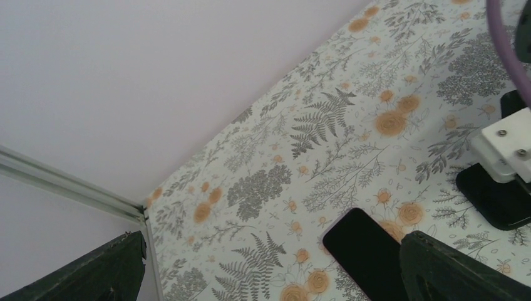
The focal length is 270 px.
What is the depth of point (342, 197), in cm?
39.3
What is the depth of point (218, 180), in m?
0.536
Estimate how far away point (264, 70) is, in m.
0.581
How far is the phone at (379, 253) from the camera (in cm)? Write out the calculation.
True span ≈ 6.9 cm
Edges: (352, 278), (395, 240)
Apparent span = sqrt((395 - 352)^2 + (278 - 240)^2) = 57 px
Depth = focal length * true span / apparent span = 270 * 6.9 / 57 = 32.7 cm
